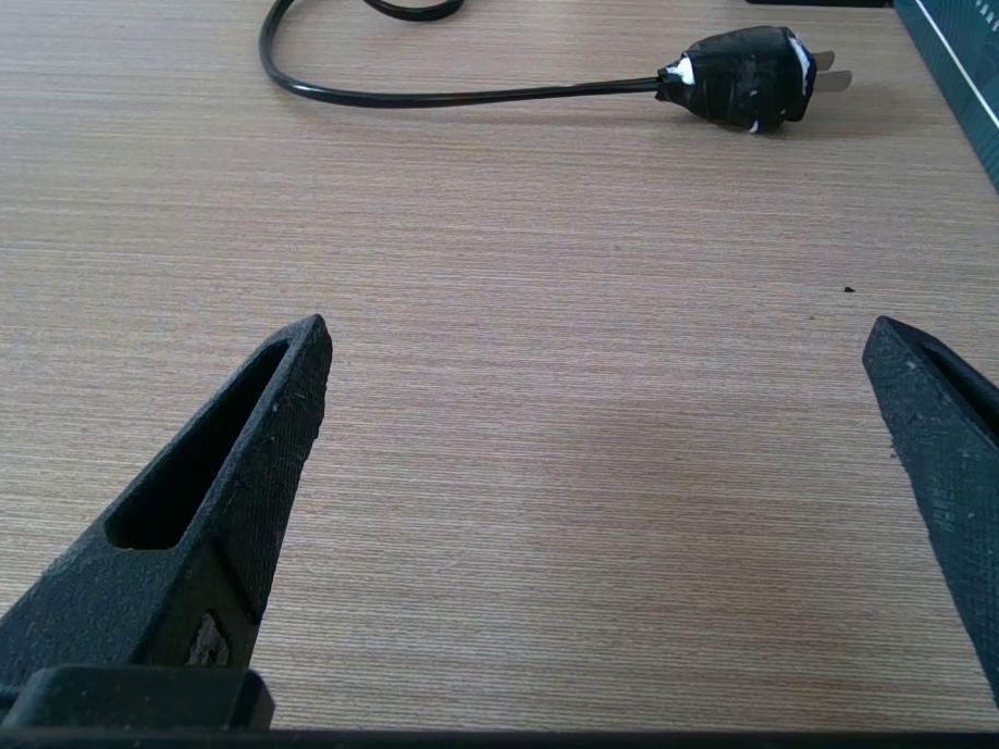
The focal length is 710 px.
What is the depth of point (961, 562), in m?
0.091
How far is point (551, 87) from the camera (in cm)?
22.7
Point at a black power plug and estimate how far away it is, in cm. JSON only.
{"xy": [741, 78], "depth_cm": 21.3}
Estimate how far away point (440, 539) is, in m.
0.133
